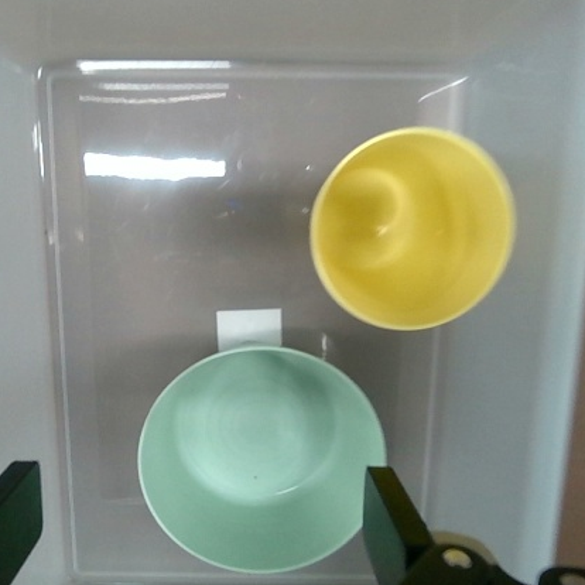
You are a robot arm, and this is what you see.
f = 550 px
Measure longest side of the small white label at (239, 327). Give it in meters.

0.035 meters

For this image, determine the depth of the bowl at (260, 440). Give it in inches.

12.4 inches

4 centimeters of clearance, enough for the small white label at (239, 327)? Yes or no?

yes

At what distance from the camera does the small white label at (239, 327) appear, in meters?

0.305 meters

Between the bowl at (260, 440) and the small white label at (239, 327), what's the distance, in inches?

2.7 inches

